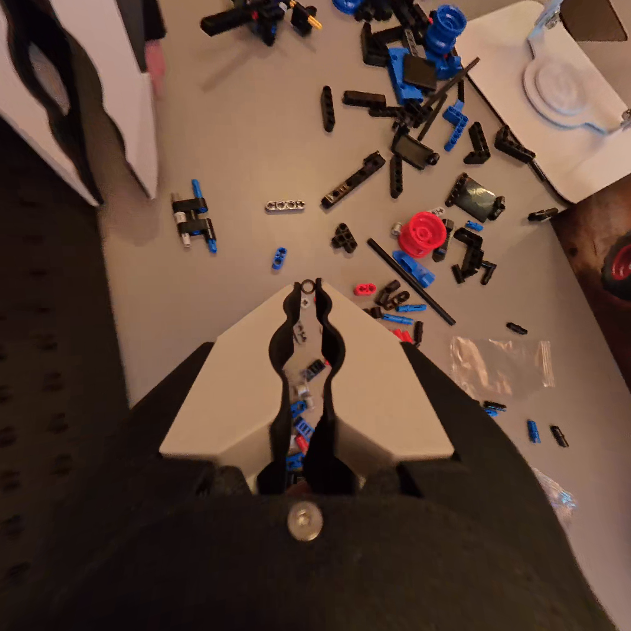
### Pixel column 183, row 322 and pixel column 450, row 49: which is further from the camera?
Pixel column 450, row 49, I'd say.

### Pixel column 110, row 450 and pixel column 103, row 445: which is further from the camera?
Pixel column 103, row 445, I'd say.

### Determine the distance from pixel column 625, row 575 to pixel column 103, row 445.
I'd say 0.373 meters.

### Please tell me the depth of pixel column 625, row 575 as seen from the camera.
That's 0.230 meters.

### What's the camera depth reading for pixel column 588, row 531?
Looks like 0.231 meters.

### What's the depth to pixel column 177, row 148?
I'd say 0.221 meters.

### How far are pixel column 183, row 322 and pixel column 110, row 450 from each other?
The distance is about 0.144 meters.

